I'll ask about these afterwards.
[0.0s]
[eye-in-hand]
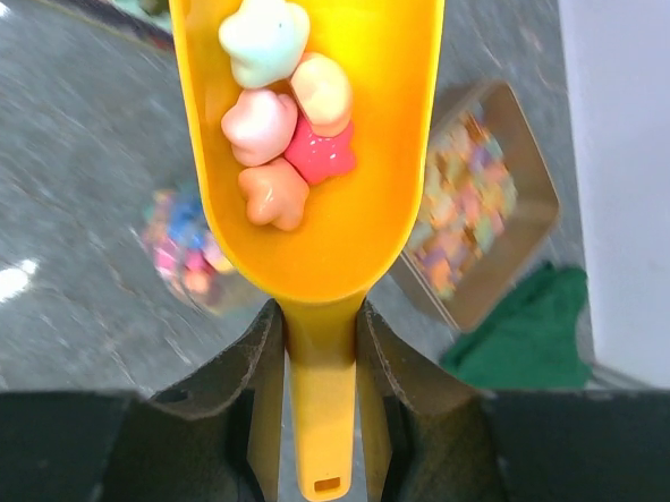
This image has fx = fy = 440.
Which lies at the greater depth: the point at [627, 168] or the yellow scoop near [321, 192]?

The point at [627, 168]

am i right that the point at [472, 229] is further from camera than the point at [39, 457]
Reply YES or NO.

YES

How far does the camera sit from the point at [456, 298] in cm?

48.8 cm

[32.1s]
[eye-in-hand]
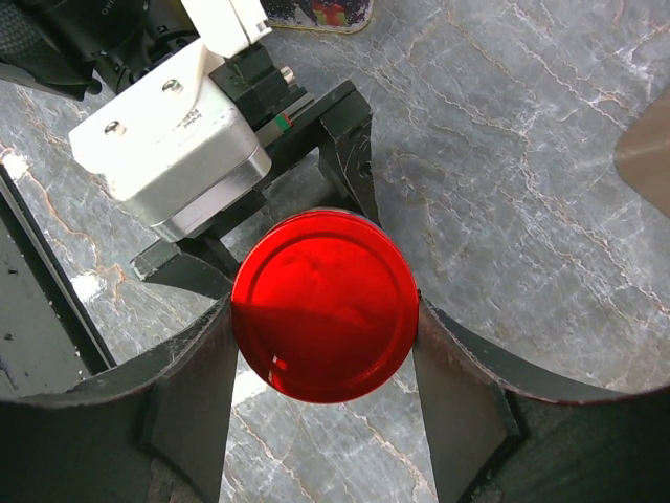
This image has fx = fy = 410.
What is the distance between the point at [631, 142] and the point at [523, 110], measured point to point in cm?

6.3 cm

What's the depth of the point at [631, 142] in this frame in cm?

23.4 cm

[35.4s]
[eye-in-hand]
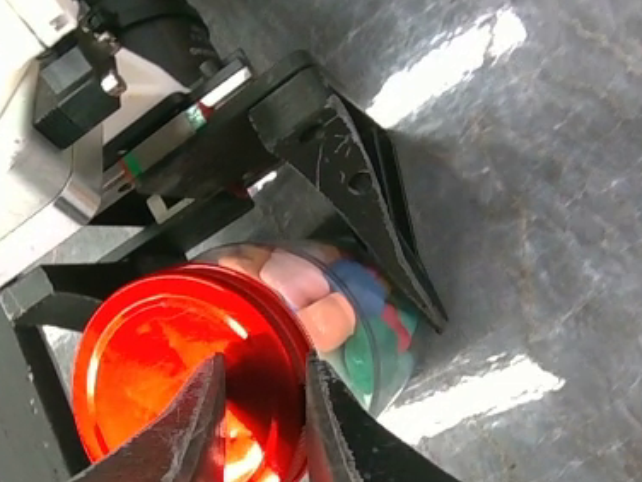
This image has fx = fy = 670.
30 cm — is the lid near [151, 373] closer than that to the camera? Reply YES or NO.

YES

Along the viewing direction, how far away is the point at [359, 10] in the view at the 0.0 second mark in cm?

11.0 cm

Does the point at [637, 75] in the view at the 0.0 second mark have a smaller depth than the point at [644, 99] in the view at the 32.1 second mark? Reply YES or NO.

NO

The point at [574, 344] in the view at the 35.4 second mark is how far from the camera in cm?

24.4 cm

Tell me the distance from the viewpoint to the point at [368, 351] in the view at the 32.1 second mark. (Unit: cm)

13.8 cm

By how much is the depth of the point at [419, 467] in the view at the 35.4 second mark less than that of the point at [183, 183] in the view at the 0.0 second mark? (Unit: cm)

24.5 cm

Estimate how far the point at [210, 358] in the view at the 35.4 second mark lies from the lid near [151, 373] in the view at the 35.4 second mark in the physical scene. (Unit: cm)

2.0 cm

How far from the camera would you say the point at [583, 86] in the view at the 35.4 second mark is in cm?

24.1 cm

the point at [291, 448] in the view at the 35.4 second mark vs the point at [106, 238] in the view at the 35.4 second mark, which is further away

The point at [106, 238] in the view at the 35.4 second mark

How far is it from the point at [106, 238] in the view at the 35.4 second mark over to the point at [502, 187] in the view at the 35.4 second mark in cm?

19.3 cm

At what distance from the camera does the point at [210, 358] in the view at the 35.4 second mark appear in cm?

14.9 cm

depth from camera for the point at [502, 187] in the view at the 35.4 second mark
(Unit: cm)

25.3 cm

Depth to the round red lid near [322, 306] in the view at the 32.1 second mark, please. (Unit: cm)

13.7 cm

